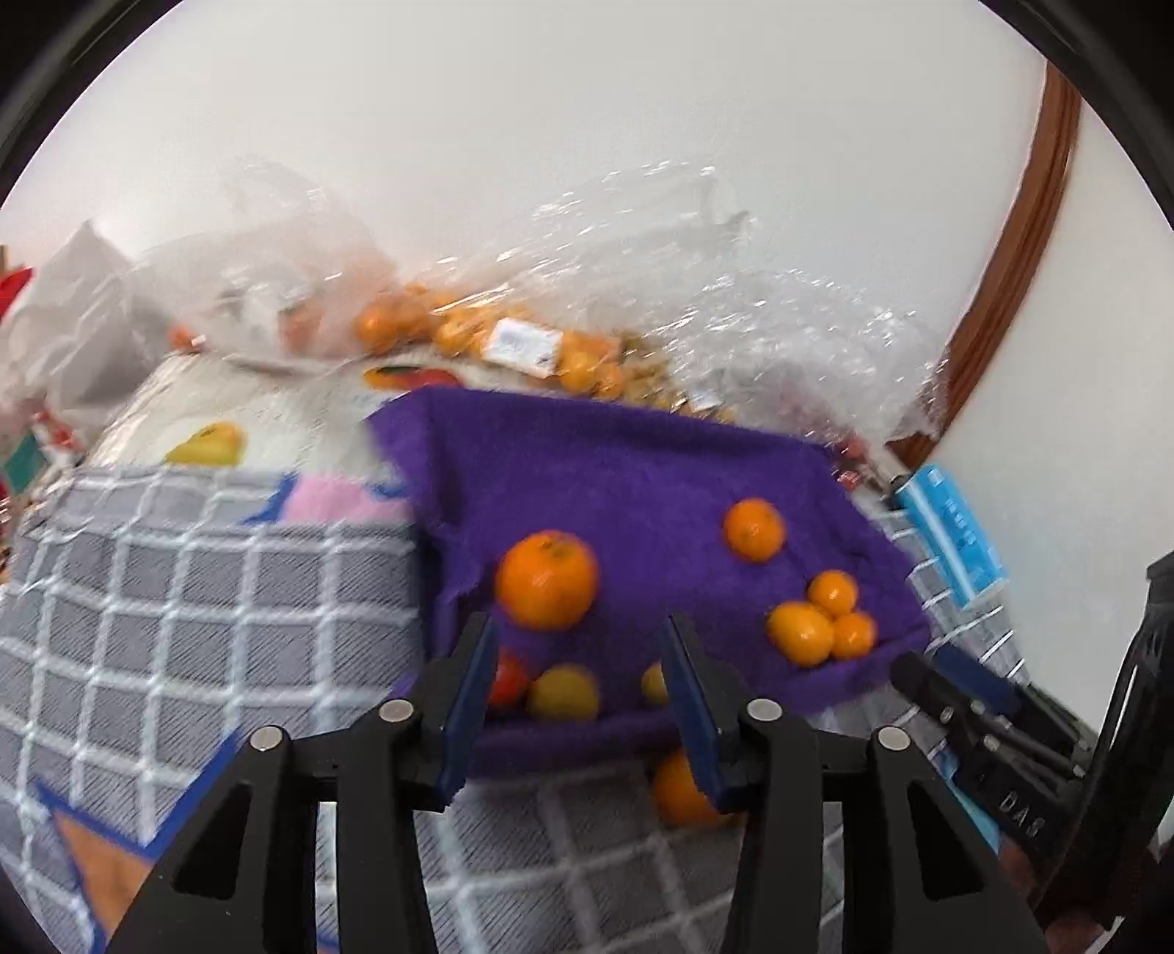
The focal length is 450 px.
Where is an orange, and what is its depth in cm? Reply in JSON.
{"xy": [548, 577], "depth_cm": 18.3}
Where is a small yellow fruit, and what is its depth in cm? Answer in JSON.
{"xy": [564, 693], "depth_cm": 16.0}
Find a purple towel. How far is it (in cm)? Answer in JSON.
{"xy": [495, 468], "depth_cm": 26.2}
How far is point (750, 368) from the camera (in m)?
0.354
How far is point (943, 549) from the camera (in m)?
0.353
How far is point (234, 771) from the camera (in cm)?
5.0
